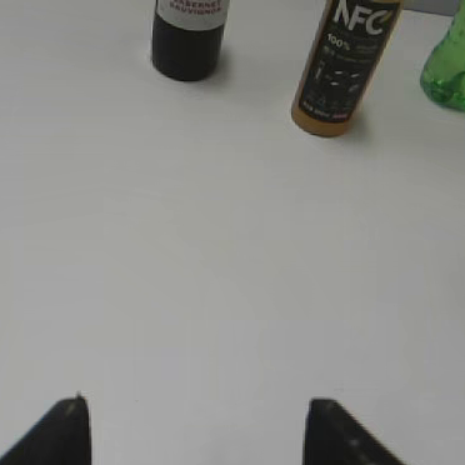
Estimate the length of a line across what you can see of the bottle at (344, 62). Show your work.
Actual size: about 4.9 cm
Opposite edges: (311, 51), (373, 72)
Size in the image = sqrt((373 - 311)^2 + (72 - 51)^2) = 65 px
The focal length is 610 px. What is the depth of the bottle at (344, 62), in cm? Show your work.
Depth = focal length * actual size / size in the image = 610 * 4.9 / 65 = 46.0 cm
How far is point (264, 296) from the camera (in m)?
0.412
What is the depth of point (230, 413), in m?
0.359
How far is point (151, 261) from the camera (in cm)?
42.2
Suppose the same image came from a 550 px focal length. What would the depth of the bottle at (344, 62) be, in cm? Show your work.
Depth = focal length * actual size / size in the image = 550 * 4.9 / 65 = 41.5 cm
